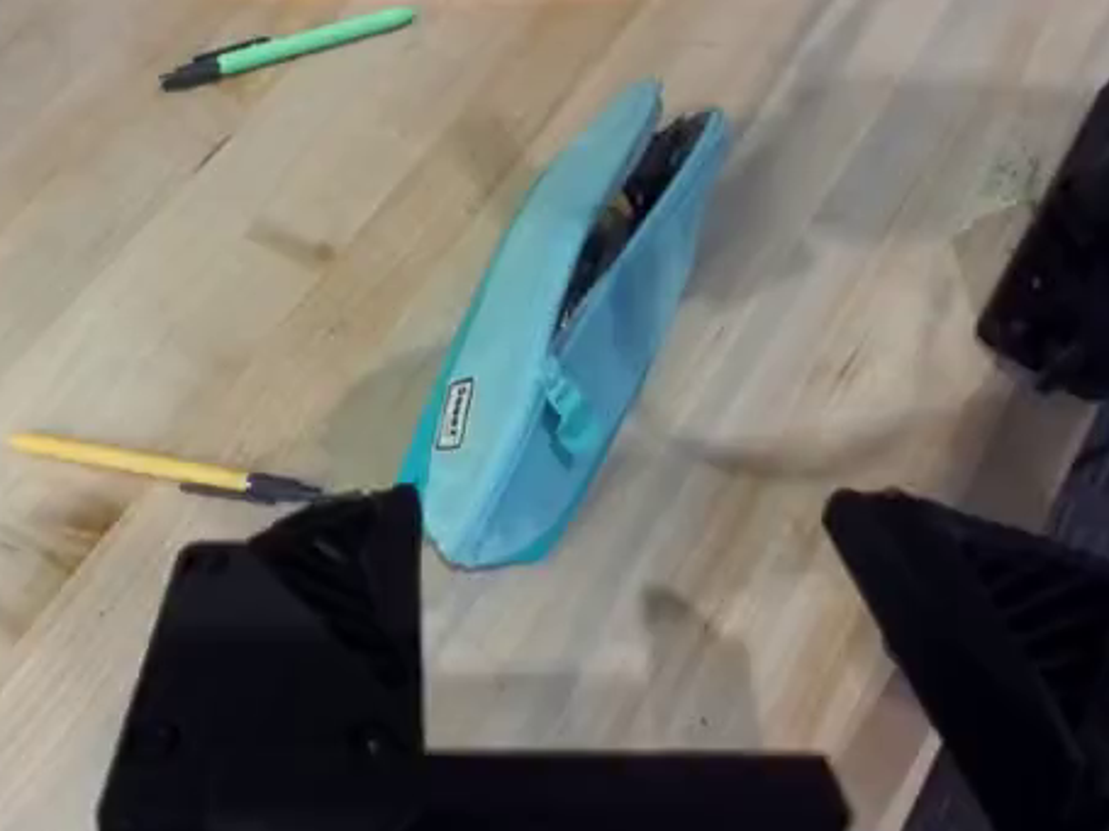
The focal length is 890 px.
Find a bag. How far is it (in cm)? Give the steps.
Pixel: (581, 291)
Edge pixels: (481, 287), (649, 366)
Size in the image = sqrt((649 - 481)**2 + (366 - 287)**2) = 186 px
Physical size ~ 8.3 cm
Distance from the camera = focal length * physical size / size in the image = 890 * 8.3 / 186 = 39.7 cm
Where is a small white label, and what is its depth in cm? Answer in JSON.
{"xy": [461, 393], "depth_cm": 37.8}
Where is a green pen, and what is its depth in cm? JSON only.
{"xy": [254, 54], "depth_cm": 48.3}
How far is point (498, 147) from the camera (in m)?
0.478
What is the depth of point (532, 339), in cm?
33.7
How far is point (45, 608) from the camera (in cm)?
39.5
